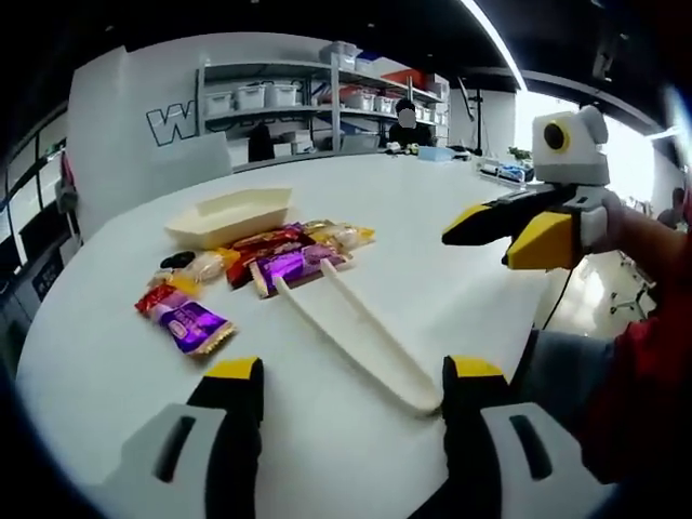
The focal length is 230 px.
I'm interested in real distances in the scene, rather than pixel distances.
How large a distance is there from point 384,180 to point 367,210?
0.919 feet

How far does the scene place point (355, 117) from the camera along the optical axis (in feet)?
9.489

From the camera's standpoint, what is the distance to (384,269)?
0.213 meters

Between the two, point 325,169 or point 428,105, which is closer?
point 325,169

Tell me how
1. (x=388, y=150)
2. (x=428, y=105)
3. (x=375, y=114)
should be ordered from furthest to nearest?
(x=428, y=105), (x=375, y=114), (x=388, y=150)

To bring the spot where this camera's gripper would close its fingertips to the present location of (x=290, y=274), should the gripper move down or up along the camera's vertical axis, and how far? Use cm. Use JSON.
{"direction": "up", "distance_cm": 3.9}

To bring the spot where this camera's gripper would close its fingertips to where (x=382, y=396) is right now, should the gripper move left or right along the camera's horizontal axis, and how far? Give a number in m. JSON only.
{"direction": "right", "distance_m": 0.019}

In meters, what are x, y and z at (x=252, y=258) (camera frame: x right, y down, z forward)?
(-0.094, -0.001, 0.204)

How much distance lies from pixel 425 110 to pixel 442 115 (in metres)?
0.674

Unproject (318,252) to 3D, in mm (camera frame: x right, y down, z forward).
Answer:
(-29, -7, 203)

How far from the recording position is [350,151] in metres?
2.301

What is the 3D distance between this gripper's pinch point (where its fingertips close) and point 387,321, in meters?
0.042

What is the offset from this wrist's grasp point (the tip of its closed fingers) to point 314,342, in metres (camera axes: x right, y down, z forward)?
(-0.021, 0.003, 0.016)

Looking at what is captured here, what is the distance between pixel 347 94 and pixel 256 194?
9.972 feet

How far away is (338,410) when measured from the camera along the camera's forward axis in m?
0.099

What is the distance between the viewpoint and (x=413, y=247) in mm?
250

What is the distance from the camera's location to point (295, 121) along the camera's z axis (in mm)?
2491

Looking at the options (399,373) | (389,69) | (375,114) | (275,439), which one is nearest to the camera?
(275,439)

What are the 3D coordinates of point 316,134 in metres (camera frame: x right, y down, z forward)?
(-0.458, -1.666, 2.689)

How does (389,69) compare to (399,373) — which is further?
(389,69)

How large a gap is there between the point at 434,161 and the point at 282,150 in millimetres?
1841

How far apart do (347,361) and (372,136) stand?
247.7cm

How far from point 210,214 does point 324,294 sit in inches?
12.40

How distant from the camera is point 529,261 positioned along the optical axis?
8.3 centimetres

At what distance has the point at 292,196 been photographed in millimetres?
463

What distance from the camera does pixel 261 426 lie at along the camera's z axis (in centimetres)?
8.7

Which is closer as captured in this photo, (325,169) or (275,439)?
(275,439)
